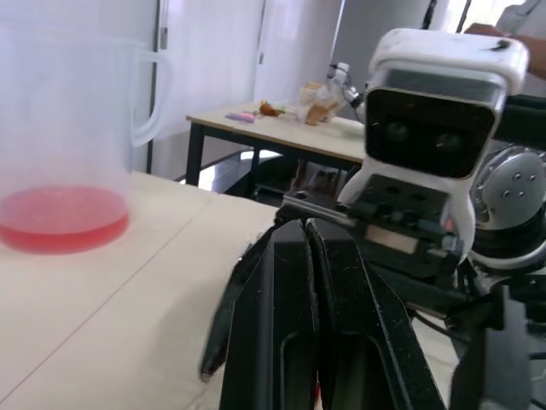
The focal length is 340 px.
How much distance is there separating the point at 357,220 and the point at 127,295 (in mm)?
317

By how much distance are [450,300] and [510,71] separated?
7.7 centimetres

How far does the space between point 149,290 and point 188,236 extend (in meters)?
0.13

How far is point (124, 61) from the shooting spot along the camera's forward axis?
0.40m

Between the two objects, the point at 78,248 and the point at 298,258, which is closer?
the point at 298,258

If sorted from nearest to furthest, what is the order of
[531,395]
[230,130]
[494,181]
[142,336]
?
[531,395]
[494,181]
[142,336]
[230,130]

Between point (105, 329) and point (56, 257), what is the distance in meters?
0.14

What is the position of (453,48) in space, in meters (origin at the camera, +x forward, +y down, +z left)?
(0.108, -0.051, -0.058)

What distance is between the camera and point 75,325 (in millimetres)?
317

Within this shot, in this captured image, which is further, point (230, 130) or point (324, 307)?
point (230, 130)

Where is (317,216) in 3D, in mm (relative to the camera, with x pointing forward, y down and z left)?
(145, 5, -19)

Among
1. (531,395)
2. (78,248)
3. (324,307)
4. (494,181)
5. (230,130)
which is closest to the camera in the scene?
(324,307)

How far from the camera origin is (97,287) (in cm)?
37.0

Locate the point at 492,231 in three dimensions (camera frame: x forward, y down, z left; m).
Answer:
(0.239, 0.018, -0.156)

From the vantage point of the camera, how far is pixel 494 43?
108 millimetres

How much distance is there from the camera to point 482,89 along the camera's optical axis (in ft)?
0.34

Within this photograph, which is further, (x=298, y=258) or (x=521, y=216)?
(x=521, y=216)

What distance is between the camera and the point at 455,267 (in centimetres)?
12.4

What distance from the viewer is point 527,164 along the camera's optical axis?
20.4 cm

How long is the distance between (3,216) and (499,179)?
1.623ft

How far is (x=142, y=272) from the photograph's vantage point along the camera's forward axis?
16.08 inches

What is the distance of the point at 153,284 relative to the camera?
0.39m

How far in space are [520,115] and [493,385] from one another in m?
0.09
